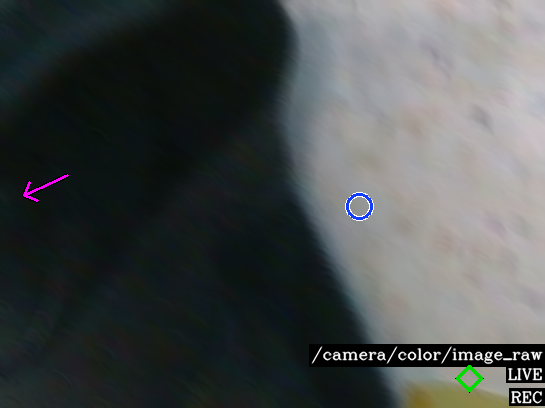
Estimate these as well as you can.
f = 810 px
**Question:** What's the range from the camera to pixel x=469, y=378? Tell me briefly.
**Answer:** In camera coordinates, pixel x=469, y=378 has a depth of 15.7 cm.

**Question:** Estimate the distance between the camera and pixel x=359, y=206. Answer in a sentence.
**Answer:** The distance from the camera to pixel x=359, y=206 comes out to 15.6 cm.

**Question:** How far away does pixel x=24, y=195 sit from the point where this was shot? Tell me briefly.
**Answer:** Measured from the camera, pixel x=24, y=195 is 11.9 cm away.

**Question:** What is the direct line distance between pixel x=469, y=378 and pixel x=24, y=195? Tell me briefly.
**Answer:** Straight-line distance, pixel x=469, y=378 to pixel x=24, y=195: 8.8 cm.

